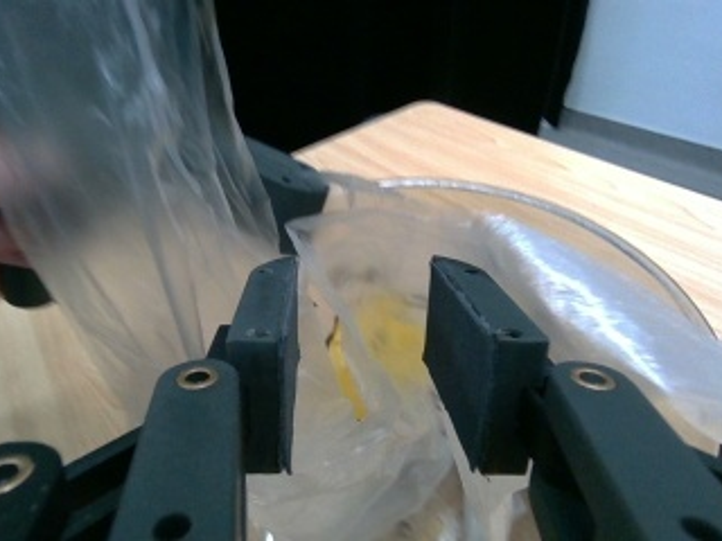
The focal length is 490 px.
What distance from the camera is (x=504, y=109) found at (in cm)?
148.6

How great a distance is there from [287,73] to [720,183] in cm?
132.4

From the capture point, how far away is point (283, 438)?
0.076m

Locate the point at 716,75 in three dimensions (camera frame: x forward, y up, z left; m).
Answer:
(1.489, 0.562, -1.018)

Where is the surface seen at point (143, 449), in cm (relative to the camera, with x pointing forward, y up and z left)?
(5.3, -2.0, 2.4)

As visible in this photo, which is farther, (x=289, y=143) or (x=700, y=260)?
(x=289, y=143)

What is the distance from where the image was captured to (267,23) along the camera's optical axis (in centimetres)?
118.8

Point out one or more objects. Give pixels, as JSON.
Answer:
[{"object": "thin plastic bag", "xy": [127, 192]}]

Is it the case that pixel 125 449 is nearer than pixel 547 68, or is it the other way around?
pixel 125 449

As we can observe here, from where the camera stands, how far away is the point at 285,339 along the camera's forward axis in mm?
74

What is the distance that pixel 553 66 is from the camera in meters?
1.332

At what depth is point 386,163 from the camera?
55.1cm

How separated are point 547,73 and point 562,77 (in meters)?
0.451

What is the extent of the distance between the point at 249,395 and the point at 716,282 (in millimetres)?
411

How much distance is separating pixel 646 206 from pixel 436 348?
0.436m

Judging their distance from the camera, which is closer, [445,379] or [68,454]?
[445,379]

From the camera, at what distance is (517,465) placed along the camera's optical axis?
0.079 meters

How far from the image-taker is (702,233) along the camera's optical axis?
42.3 centimetres
